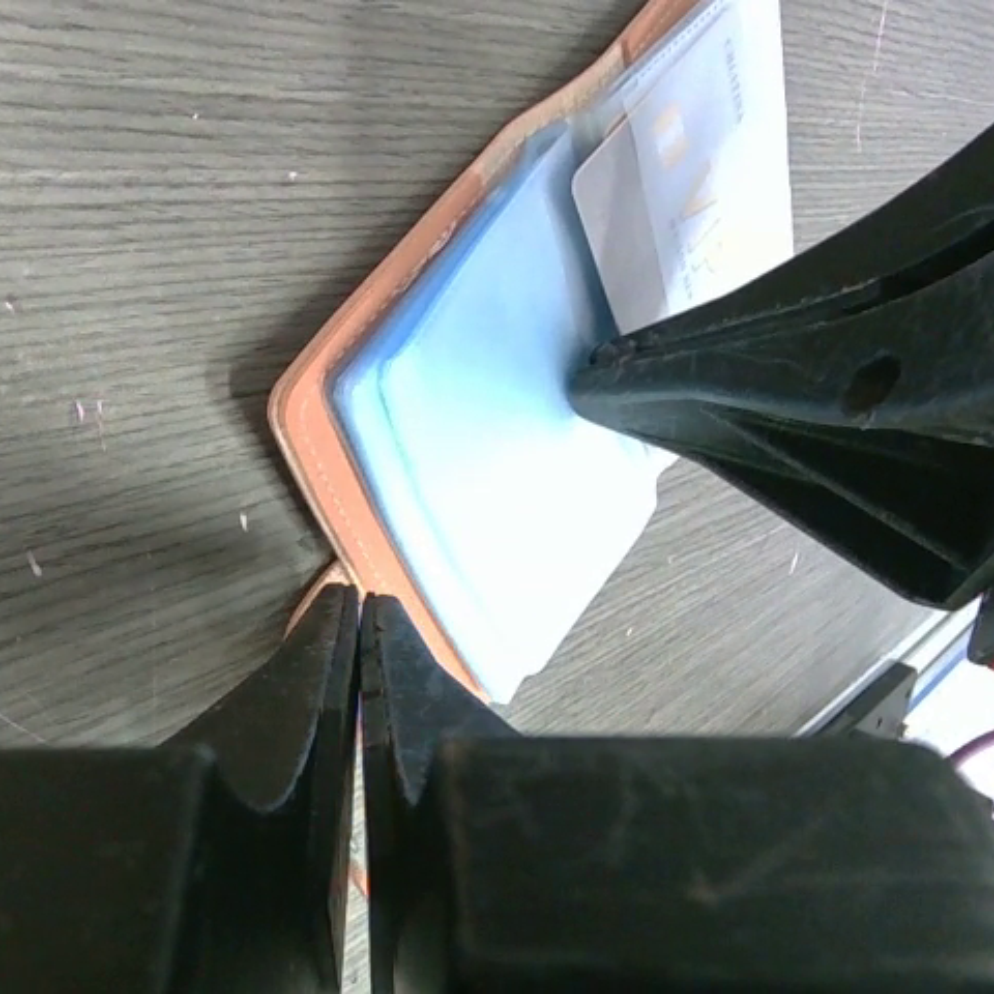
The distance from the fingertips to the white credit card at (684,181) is 109mm.
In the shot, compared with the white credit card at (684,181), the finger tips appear lower.
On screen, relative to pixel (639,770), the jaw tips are higher.
